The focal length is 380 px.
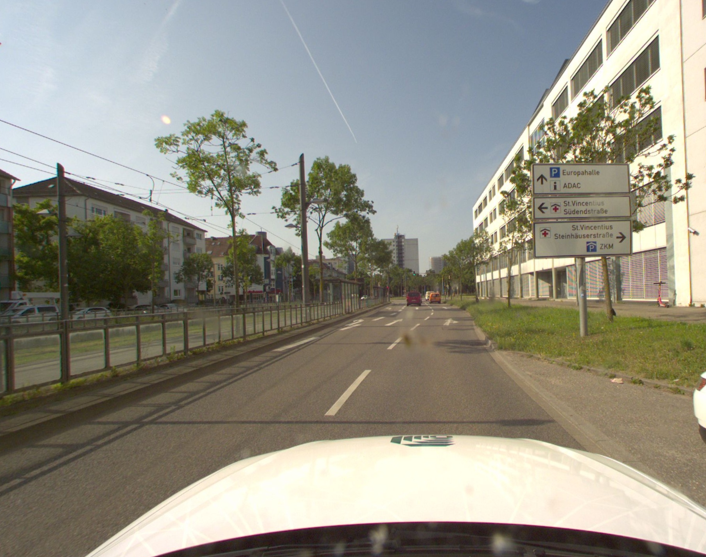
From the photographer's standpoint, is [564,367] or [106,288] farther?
[106,288]

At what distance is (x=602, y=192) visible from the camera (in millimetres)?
9390

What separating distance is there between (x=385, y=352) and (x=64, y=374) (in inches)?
252

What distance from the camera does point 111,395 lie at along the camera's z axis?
6004 mm

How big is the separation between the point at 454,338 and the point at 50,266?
49.2 meters

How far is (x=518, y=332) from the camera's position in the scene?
35.9 feet

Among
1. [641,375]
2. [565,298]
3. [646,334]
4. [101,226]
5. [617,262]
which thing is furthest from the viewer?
[101,226]

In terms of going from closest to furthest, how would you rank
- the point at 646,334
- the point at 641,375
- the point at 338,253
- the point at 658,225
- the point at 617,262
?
the point at 641,375
the point at 646,334
the point at 658,225
the point at 617,262
the point at 338,253

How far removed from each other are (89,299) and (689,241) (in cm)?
5626

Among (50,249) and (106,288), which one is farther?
(106,288)

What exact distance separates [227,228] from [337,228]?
79.9ft

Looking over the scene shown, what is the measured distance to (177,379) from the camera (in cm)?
737

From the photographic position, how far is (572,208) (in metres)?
8.96

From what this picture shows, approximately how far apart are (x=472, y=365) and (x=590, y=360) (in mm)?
2389

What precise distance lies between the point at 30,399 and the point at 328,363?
4.74m

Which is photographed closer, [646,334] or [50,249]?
[646,334]

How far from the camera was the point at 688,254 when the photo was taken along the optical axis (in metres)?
15.0

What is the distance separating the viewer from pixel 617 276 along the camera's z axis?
21.1m

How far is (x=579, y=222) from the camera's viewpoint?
9.42m

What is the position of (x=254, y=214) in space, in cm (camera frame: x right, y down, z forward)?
(-452, -302, 1964)

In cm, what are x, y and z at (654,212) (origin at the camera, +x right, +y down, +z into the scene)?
(1574, -343, 1754)

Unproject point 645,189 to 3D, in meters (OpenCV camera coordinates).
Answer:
(8.97, -2.71, 10.35)

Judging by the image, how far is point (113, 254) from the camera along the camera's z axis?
38.9m
